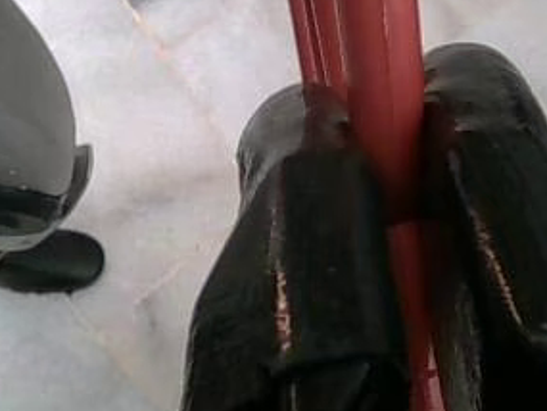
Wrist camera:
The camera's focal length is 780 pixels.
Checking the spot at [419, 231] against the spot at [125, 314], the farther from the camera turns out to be the spot at [125, 314].
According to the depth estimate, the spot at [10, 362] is 29.9 in from the camera.
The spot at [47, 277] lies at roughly 29.7 in from the camera.
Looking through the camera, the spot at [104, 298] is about 31.2 in away.
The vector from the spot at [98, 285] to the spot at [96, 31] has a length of 11.7 in.
